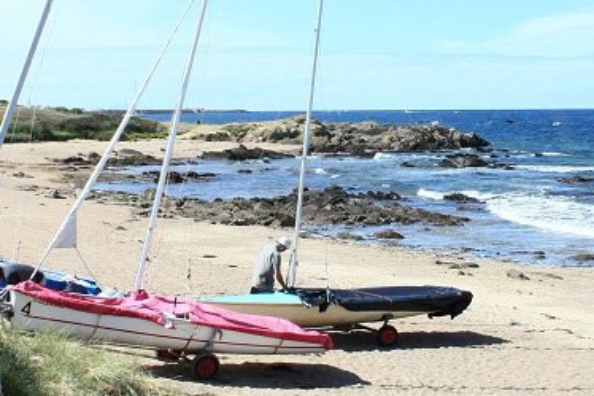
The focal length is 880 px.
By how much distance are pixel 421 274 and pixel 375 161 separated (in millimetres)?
50782

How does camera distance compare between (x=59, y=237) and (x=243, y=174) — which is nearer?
(x=59, y=237)

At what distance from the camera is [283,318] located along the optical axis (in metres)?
15.0

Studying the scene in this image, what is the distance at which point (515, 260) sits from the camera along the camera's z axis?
28.2 metres

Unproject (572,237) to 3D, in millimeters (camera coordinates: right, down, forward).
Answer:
(10243, 1475, 32612)

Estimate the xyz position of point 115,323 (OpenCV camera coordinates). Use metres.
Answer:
(-2.56, 1.77, 12.47)

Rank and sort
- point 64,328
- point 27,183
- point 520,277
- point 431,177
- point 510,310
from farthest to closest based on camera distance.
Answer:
1. point 431,177
2. point 27,183
3. point 520,277
4. point 510,310
5. point 64,328

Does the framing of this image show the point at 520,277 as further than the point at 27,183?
No

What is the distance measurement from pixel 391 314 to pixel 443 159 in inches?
2287

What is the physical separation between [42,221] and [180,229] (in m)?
4.84

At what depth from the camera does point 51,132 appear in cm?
8051

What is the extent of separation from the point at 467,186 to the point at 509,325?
3471 cm

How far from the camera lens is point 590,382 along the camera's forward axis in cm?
1413

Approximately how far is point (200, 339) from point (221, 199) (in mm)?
30426

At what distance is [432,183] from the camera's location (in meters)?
54.1

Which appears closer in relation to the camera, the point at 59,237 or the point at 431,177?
the point at 59,237

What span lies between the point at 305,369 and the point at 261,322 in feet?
3.45

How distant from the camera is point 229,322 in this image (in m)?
13.1

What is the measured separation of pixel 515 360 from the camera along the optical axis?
1533cm

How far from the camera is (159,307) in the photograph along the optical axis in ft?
42.6

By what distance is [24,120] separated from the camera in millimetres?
77200

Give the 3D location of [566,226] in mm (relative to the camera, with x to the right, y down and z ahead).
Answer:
(10854, 1152, 35394)

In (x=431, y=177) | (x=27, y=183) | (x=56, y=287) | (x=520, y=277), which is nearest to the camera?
(x=56, y=287)
